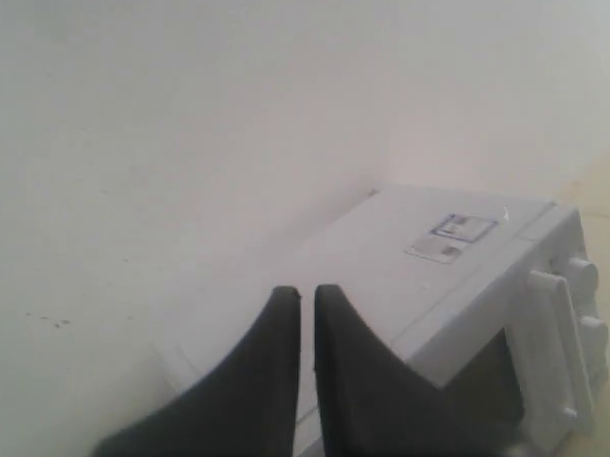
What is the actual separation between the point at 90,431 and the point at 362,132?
55.5 centimetres

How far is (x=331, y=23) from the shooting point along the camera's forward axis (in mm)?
724

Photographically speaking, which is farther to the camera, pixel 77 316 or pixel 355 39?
pixel 355 39

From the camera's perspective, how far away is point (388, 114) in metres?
0.807

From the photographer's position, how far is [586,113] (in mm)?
1095

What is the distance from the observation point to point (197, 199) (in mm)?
658

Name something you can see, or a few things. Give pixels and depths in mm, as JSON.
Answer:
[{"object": "bare white wall", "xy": [189, 108], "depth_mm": 634}, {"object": "stickers", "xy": [451, 235], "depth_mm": 594}]

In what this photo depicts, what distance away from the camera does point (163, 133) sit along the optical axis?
0.622 m

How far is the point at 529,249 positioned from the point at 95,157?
0.494 metres

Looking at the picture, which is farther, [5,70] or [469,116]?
[469,116]

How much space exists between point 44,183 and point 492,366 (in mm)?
528

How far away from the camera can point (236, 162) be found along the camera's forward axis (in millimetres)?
679

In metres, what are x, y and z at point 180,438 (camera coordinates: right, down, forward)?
(-0.014, 0.023, 0.057)

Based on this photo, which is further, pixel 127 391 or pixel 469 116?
pixel 469 116

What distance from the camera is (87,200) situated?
0.589 meters

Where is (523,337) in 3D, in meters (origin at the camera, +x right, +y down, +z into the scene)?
(0.231, 0.115, 0.536)

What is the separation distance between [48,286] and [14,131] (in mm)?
176

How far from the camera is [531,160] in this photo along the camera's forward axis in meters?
1.016
